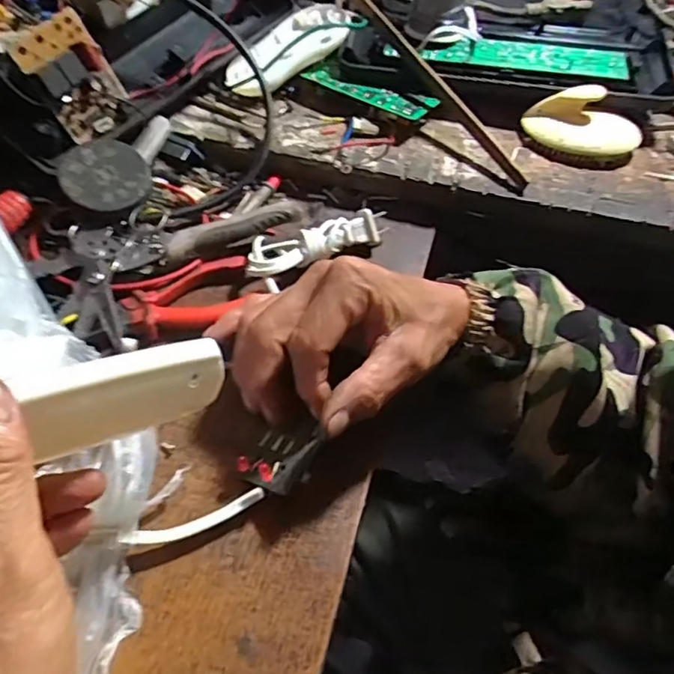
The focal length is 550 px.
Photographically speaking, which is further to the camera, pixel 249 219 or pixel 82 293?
pixel 249 219

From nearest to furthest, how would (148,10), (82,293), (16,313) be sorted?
(16,313), (82,293), (148,10)

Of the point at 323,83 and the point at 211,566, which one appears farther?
the point at 323,83

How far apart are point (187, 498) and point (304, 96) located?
1.182ft

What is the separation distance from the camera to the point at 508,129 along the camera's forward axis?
1.571 feet

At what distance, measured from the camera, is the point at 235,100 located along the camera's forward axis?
477mm

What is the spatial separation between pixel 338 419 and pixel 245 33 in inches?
16.66

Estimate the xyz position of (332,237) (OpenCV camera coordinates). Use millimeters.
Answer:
(-3, -74, 405)

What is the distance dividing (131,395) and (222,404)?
108 millimetres

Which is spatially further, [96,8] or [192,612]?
[96,8]

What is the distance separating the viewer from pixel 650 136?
0.489 meters

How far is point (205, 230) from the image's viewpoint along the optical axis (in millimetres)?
377

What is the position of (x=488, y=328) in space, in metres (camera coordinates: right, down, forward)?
(0.093, -0.005, 0.337)

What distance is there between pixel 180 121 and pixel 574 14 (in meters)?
0.383

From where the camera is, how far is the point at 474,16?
528mm

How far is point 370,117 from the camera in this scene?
47.4 centimetres

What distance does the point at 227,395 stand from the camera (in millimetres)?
331

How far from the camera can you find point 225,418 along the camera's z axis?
1.065 ft

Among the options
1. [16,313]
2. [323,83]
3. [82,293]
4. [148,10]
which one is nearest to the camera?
[16,313]

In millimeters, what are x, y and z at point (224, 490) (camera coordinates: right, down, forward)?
(-62, 84, 301)

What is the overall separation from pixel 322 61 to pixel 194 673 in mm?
482

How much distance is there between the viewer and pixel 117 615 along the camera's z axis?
256 millimetres

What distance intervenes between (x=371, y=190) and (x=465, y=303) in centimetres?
16.3
